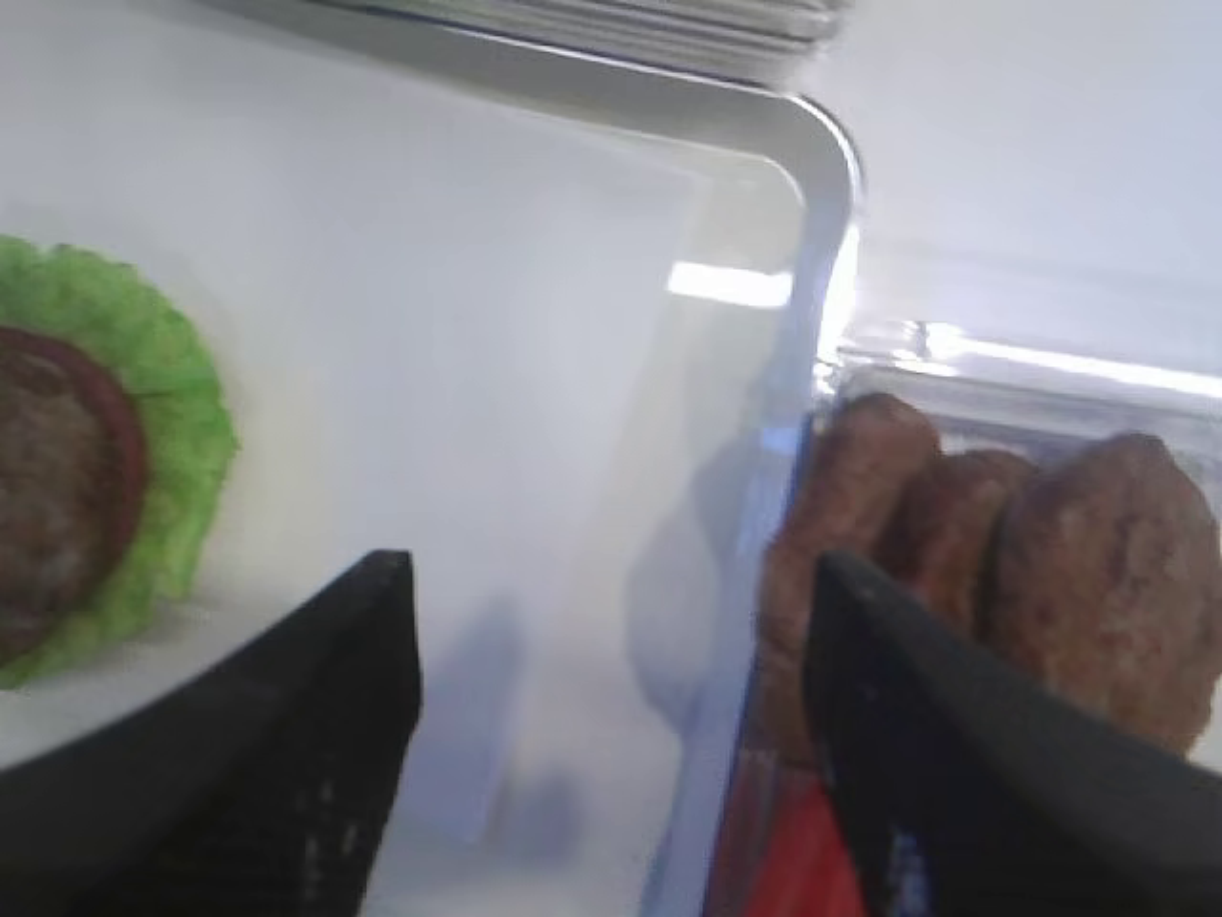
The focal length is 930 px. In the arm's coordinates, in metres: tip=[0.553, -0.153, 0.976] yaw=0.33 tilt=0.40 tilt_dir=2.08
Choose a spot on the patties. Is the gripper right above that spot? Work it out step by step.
Patties: at (1012, 566)
Where the gripper would land: (648, 528)
Gap right in the image ≈ 0.083 m
Gap up in the image ≈ -0.004 m
Image right, in the arm's axes = (cos(yaw), sin(yaw)) = (cos(0.33), sin(0.33)) = (0.946, 0.324)
Image up, in the arm's axes = (-sin(yaw), cos(yaw)) = (-0.324, 0.946)
Move = gap right * image right + gap up * image up = 0.083 * (0.946, 0.324) + (-0.004) * (-0.324, 0.946) = (0.080, 0.023) m
New position = tip + move = (0.553, -0.153) + (0.080, 0.023) = (0.633, -0.130) m
Distance to move = sqrt(0.080^2 + 0.023^2) = 0.083 m
Lined up (within 0.02 m)? 0.083 >= 0.02, so no
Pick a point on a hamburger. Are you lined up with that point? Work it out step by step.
Hamburger: at (88, 478)
Where the gripper would land: (648, 528)
Gap right in the image ≈ -0.136 m
Gap up in the image ≈ 0.015 m
Image right, in the arm's axes = (cos(yaw), sin(yaw)) = (cos(0.33), sin(0.33)) = (0.946, 0.324)
Image up, in the arm's axes = (-sin(yaw), cos(yaw)) = (-0.324, 0.946)
Move = gap right * image right + gap up * image up = -0.136 * (0.946, 0.324) + 0.015 * (-0.324, 0.946) = (-0.134, -0.030) m
New position = tip + move = (0.553, -0.153) + (-0.134, -0.030) = (0.419, -0.183) m
Distance to move = sqrt((-0.134)^2 + (-0.030)^2) = 0.137 m
Lined up (within 0.02 m)? 0.137 >= 0.02, so no
